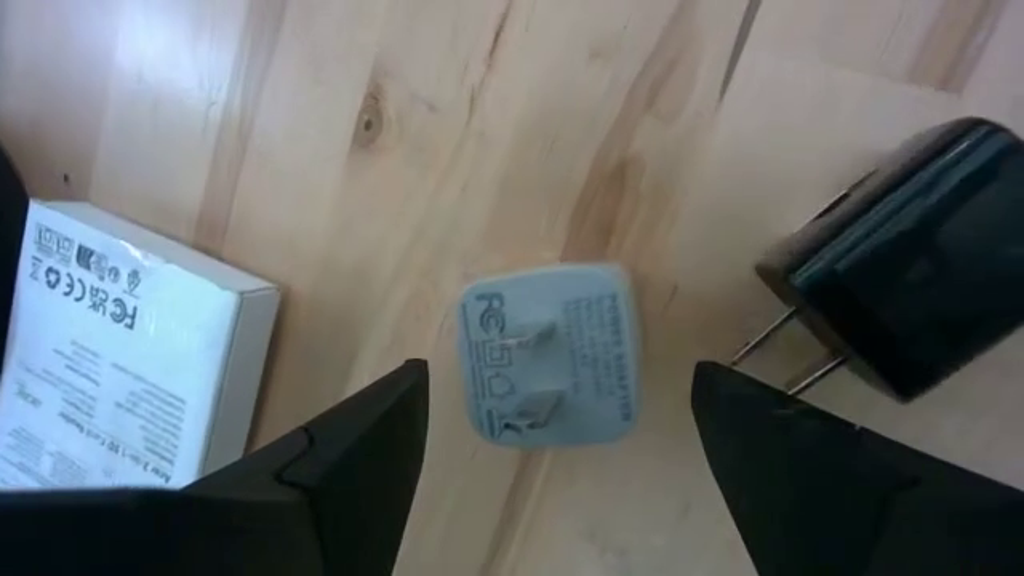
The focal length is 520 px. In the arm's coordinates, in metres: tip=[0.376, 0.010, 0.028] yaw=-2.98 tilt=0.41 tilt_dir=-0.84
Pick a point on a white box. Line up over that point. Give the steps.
White box: at (144, 320)
Going straight down, the gripper lands at: (564, 383)
Offset right in the picture ≈ -0.121 m
Offset up in the picture ≈ 0.011 m
Picture right, in the arm's axes = (cos(yaw), sin(yaw)) = (cos(-2.98), sin(-2.98)) = (-0.987, -0.161)
Picture up, in the arm's axes = (-sin(yaw), cos(yaw)) = (0.161, -0.987)
Move = offset right · picture right + offset up · picture up = -0.121 · (-0.987, -0.161) + 0.011 · (0.161, -0.987) = (0.121, 0.009) m
Goal = tip + move = (0.376, 0.010) + (0.121, 0.009) = (0.497, 0.019) m
Distance to move = √(0.121² + 0.009²) = 0.121 m
Lined up before the move (within 0.02 m)? 0.121 ≥ 0.02, so no
